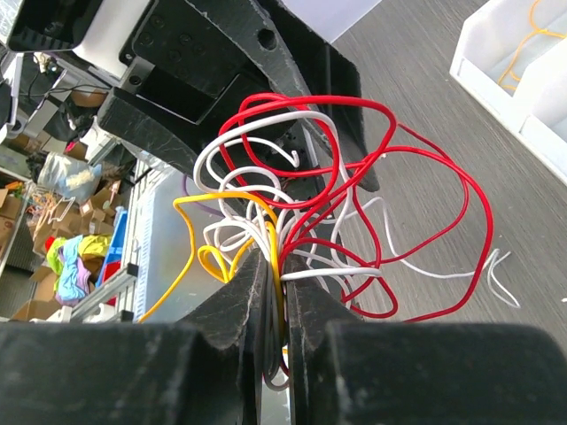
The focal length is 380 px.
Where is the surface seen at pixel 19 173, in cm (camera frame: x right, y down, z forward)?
(-270.4, -40.4, 389.1)

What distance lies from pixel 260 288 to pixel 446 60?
1.762 feet

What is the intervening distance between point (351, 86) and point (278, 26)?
0.164 ft

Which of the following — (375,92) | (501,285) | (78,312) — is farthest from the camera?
(78,312)

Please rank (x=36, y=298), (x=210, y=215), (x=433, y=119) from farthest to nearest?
1. (x=36, y=298)
2. (x=210, y=215)
3. (x=433, y=119)

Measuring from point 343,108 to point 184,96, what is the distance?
84mm

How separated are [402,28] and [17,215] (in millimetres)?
4366

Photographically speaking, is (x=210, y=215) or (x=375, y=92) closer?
(x=375, y=92)

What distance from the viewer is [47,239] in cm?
330.2

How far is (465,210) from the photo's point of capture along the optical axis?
42.0cm

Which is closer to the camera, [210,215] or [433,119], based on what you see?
[433,119]

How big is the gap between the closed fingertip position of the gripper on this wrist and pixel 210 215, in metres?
0.629

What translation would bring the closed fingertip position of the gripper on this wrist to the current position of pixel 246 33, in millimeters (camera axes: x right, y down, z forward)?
(-13, -94, 13)

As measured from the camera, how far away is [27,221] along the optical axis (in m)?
3.928

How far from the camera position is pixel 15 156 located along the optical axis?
12.654 feet

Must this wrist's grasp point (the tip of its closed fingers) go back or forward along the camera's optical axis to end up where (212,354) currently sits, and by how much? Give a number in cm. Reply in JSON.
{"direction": "back", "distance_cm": 10.8}

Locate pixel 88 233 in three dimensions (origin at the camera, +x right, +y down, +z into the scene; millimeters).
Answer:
(-1572, 167, 3072)

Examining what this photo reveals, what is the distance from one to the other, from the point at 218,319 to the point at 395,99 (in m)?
0.548

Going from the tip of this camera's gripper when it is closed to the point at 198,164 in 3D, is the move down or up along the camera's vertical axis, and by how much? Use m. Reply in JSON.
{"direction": "up", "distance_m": 0.041}

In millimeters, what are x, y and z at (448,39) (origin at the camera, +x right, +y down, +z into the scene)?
(235, -247, 541)

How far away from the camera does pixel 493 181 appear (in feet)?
1.358

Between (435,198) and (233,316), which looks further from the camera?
(435,198)

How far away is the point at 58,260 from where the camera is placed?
9.380ft

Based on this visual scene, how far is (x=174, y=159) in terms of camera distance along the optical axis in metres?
0.200

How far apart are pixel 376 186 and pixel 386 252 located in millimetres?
304

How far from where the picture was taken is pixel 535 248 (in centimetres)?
36.0

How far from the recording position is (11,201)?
392.5cm
